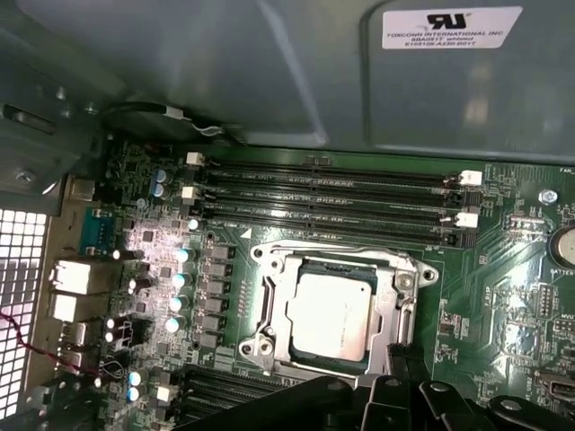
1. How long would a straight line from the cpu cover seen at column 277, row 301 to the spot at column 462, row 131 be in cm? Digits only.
12.5
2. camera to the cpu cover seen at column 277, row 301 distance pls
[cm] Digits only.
19.7
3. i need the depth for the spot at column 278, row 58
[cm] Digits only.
11.8
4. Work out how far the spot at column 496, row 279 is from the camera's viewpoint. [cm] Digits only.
17.7
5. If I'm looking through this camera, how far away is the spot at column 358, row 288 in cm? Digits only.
18.5
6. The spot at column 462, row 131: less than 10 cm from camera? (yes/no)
No.
